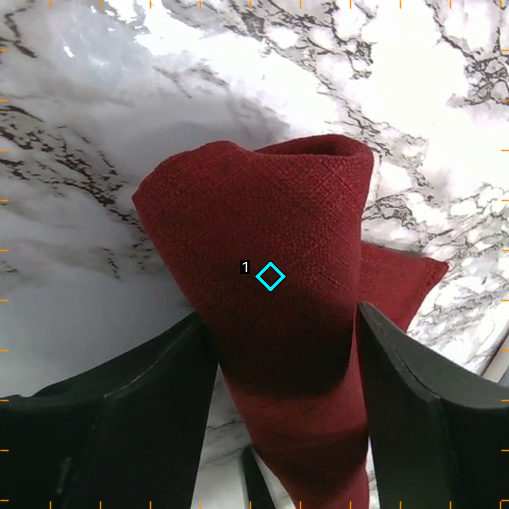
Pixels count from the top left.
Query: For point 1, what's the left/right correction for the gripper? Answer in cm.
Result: Left 0.3 cm
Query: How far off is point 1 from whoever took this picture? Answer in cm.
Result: 11.1 cm
